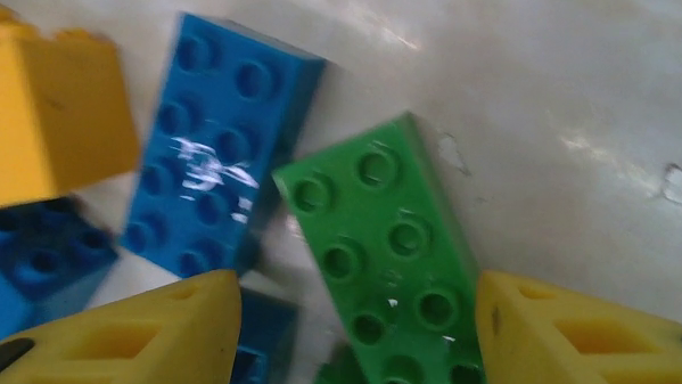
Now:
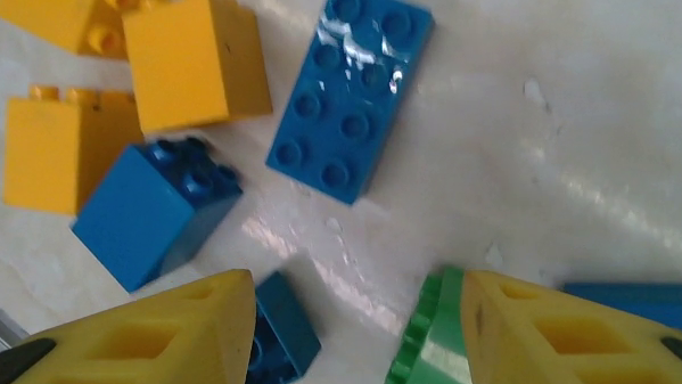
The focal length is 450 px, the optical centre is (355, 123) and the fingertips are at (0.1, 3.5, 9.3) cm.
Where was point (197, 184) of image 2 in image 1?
[36, 270]
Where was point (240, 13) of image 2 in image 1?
[88, 49]
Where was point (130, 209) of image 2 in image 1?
out of view
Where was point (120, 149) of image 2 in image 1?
out of view
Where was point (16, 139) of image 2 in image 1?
out of view
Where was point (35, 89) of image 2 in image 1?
out of view
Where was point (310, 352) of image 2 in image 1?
out of view
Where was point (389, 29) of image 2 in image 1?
[250, 85]
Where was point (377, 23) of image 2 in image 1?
[233, 77]
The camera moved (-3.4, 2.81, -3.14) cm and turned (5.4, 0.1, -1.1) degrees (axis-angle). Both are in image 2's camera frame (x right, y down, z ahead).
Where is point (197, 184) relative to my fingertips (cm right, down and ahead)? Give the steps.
In image 1: (36, 270)
Lens distortion: small
With the camera's turn undone = (36, 270) rotated by (-5.4, -0.1, 1.1) degrees = (20, 312)
Shift in x = 20 - 197 = -177 px
Pixels from centre = 20 - 355 = -335 px
Depth = (focal length * move right - pixels from centre * move ahead) / shift = (450 * (-3.4) - (-335) * (-3.14)) / (-177) = (-1530 - 1051.9) / (-177) = -2581.9 / (-177) = 14.6 cm
Right of the camera = (x - centre x) * depth / focal length = (197 - 355) * 14.6 / 450 = -5.1 cm
Down from the camera = (y - centre y) * depth / focal length = (184 - 123) * 14.6 / 450 = 2.0 cm
From the fingertips = (right, down, depth) - fingertips = (-5.1, 2.0, 14.6) - (0.1, 3.5, 9.3) = (-5.2, -1.5, 5.3) cm
Would the fingertips close on that exact spot? no
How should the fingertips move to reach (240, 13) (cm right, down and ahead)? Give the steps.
In image 1: (88, 49)
Lens distortion: small
With the camera's turn undone = (88, 49) rotated by (-5.4, -0.1, 1.1) degrees = (91, 87)
Shift in x = 91 - 240 = -149 px
Pixels from centre = 91 - 355 = -264 px
Depth = (focal length * move right - pixels from centre * move ahead) / shift = (450 * (-3.4) - (-264) * (-3.14)) / (-149) = (-1530 - 828.96) / (-149) = -2358.96 / (-149) = 15.8 cm
Right of the camera = (x - centre x) * depth / focal length = (240 - 355) * 15.8 / 450 = -4.0 cm
Down from the camera = (y - centre y) * depth / focal length = (13 - 123) * 15.8 / 450 = -3.9 cm
From the fingertips = (right, down, depth) - fingertips = (-4.0, -3.9, 15.8) - (0.1, 3.5, 9.3) = (-4.1, -7.4, 6.5) cm
Would the fingertips close on that exact spot? no
